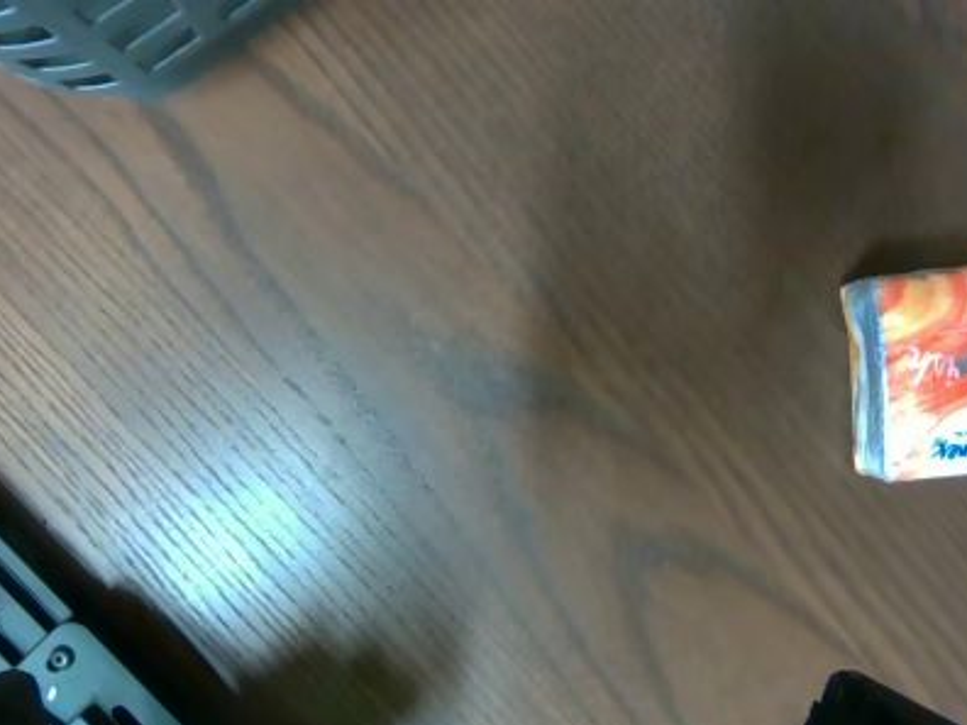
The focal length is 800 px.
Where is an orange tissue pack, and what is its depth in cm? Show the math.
Location: (934, 321)
Opposite edges: (928, 275), (945, 474)
Apparent size = √((945 - 928)² + (474 - 275)²) = 200 px
True size ≈ 7.0 cm
Depth = focal length · true size / apparent size = 800 · 7.0 / 200 = 28.0 cm
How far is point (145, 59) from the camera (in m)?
0.254
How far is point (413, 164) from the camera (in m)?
0.306
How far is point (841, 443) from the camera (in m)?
0.307
